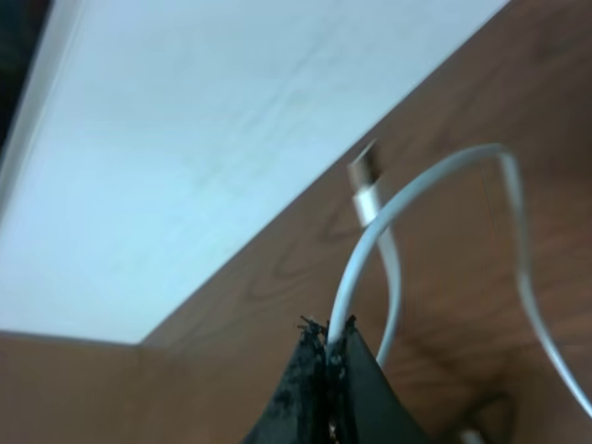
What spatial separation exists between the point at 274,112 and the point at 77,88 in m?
0.22

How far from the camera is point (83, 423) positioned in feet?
2.89

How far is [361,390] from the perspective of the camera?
6.7 centimetres

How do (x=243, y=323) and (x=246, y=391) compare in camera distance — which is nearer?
(x=246, y=391)

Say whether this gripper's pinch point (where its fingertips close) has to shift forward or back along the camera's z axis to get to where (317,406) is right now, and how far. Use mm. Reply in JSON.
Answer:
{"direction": "back", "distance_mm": 28}

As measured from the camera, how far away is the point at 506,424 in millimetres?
304

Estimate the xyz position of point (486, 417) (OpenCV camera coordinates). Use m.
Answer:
(0.156, 0.160, 0.317)

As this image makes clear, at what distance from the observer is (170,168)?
0.56 m

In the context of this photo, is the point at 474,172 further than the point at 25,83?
No

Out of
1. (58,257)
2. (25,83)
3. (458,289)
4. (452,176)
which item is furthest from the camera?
(58,257)

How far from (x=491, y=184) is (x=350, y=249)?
0.19 m

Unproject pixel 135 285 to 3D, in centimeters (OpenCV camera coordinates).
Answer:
(-30.6, 12.1, 78.1)

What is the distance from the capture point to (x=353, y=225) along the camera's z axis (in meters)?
0.52

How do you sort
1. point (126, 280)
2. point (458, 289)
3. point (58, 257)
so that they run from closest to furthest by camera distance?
point (458, 289), point (58, 257), point (126, 280)

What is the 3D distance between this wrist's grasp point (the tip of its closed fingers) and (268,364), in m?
0.51

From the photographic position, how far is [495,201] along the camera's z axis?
14.53 inches

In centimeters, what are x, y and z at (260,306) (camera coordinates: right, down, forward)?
(-5.4, 13.2, 62.8)

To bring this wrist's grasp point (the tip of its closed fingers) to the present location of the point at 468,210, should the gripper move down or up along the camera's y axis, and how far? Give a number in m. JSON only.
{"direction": "up", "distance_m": 0.046}

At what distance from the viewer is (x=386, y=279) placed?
44.5cm

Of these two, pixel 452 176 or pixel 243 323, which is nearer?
pixel 452 176

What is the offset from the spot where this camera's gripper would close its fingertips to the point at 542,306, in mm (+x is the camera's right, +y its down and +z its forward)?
(192, 33, 214)

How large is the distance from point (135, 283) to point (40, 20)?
468 millimetres

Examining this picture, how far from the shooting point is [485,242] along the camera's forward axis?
365 millimetres

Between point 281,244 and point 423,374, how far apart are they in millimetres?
316

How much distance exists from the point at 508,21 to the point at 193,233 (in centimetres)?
53.3

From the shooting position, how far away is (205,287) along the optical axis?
31.68 inches

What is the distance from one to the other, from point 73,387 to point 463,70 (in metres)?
0.98
